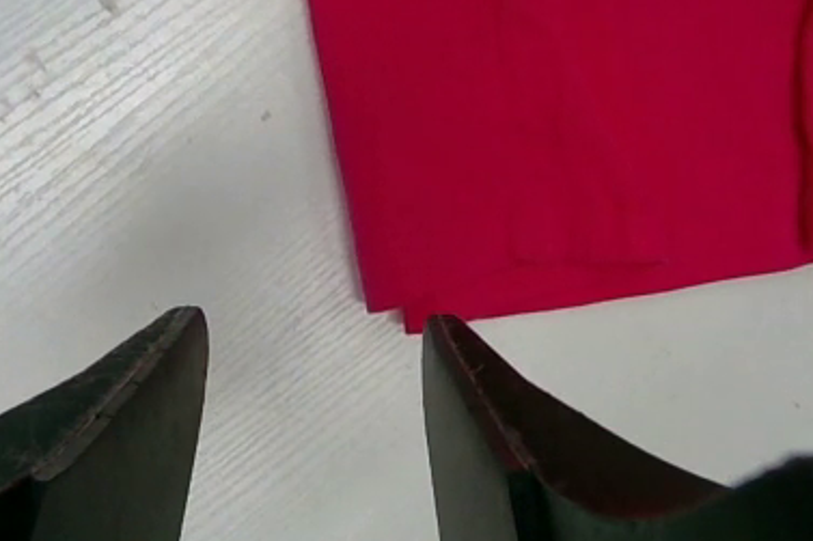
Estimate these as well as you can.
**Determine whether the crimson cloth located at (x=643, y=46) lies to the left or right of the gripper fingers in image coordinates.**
Right

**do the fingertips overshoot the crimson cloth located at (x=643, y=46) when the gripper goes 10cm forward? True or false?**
False

